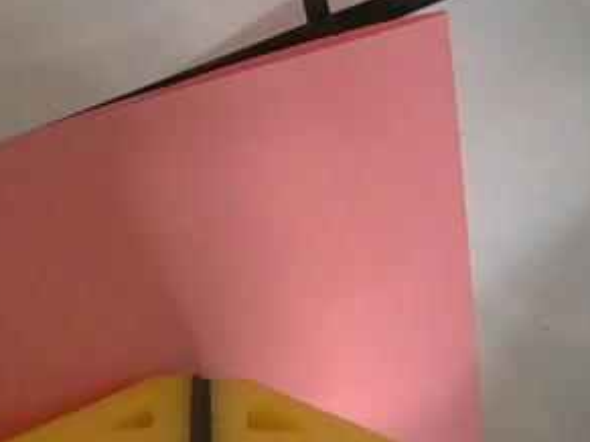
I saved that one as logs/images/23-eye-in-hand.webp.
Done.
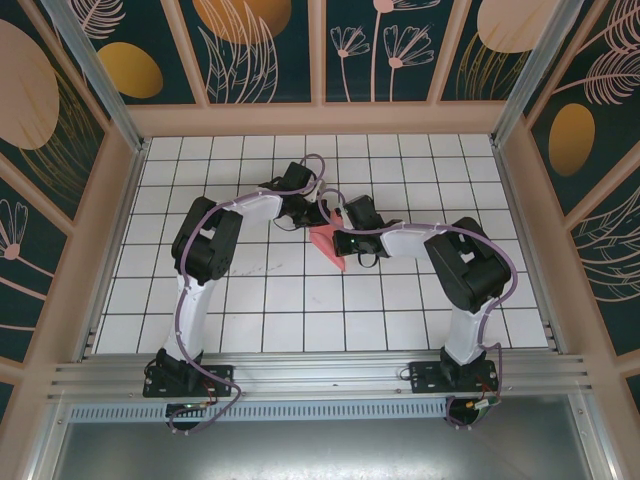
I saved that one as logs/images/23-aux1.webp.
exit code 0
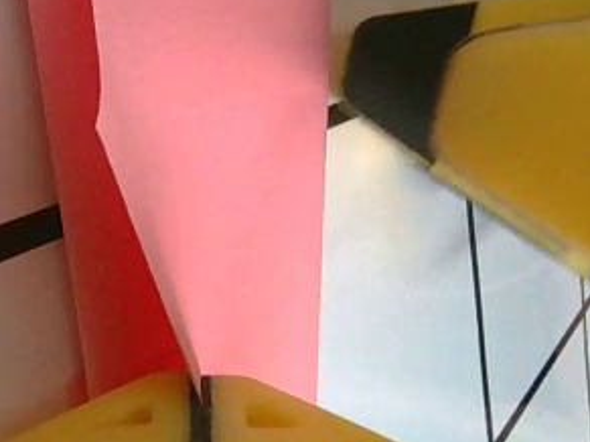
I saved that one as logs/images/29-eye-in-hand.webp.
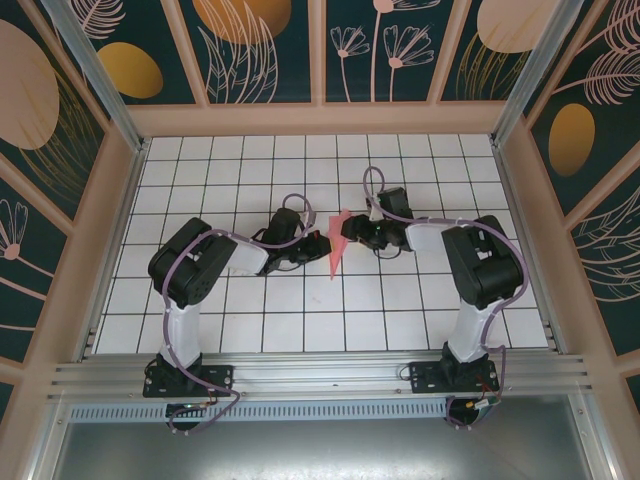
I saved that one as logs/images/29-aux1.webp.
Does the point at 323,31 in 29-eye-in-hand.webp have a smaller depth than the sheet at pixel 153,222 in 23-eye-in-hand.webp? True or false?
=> False
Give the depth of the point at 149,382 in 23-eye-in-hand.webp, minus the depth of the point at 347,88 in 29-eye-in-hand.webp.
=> -0.048m
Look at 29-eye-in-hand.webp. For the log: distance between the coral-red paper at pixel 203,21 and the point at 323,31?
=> 0.035m
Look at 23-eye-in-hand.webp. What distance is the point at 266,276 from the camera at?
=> 0.098m
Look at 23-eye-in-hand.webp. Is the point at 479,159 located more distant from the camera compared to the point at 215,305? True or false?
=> True
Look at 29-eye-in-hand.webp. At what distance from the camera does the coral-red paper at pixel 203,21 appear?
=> 0.095m
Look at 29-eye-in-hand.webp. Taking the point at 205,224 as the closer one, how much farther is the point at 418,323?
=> 0.079m
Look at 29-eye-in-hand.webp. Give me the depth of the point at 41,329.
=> 0.090m
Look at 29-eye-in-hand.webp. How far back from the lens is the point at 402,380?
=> 0.174m
